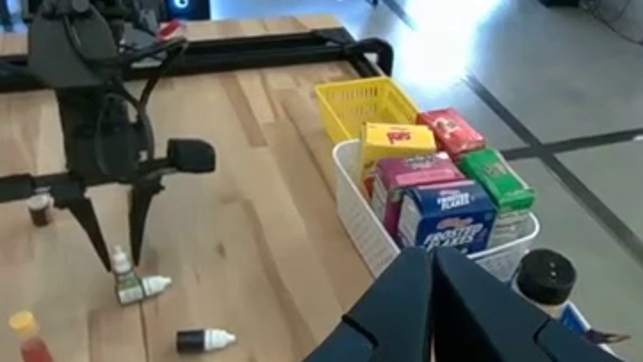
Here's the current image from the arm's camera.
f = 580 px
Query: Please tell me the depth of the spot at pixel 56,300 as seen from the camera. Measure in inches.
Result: 22 inches.
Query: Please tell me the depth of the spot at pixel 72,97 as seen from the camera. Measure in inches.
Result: 20 inches.
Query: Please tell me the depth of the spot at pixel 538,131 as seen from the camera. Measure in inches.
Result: 92 inches.
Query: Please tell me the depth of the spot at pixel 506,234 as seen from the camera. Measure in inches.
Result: 20 inches.
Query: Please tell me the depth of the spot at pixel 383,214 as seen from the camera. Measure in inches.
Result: 21 inches.
